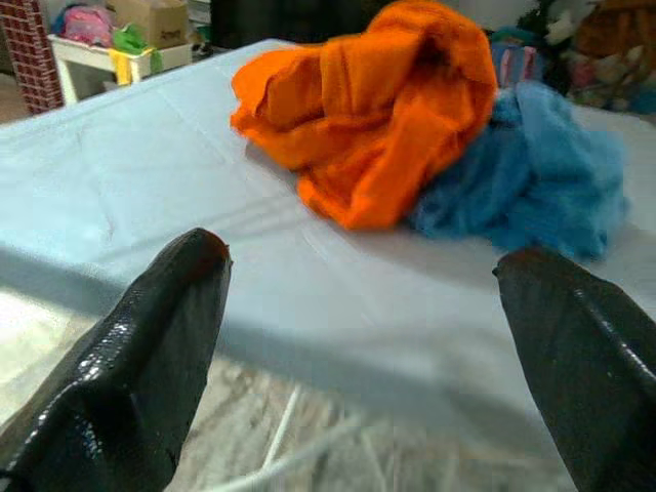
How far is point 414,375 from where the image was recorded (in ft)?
0.61

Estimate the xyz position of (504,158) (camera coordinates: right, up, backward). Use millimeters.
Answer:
(117, 56, -273)

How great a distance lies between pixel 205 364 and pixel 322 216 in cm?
20.5

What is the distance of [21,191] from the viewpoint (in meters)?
0.26

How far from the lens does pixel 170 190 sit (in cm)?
29.1

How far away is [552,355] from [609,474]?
20 mm

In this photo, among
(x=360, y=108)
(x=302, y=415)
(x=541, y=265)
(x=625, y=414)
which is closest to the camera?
(x=625, y=414)

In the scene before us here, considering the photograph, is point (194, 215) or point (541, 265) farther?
point (194, 215)

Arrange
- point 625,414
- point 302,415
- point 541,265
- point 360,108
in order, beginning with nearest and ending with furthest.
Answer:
point 625,414 < point 541,265 < point 360,108 < point 302,415

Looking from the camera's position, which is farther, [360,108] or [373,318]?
[360,108]

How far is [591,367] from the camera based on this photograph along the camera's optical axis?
6.8cm

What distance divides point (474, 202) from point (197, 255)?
23.6 cm

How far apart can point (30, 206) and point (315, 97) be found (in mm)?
196

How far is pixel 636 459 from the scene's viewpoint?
0.06 m

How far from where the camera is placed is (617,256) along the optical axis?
0.30m

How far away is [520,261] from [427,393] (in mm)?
111

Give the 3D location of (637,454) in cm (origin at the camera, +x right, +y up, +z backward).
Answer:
(4.5, -3.1, -6.1)

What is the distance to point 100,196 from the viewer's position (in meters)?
0.27

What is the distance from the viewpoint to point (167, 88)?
473mm

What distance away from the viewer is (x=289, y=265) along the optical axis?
238 mm

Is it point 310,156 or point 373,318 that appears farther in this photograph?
point 310,156

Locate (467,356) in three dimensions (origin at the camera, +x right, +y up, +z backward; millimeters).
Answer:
(68, -54, -201)
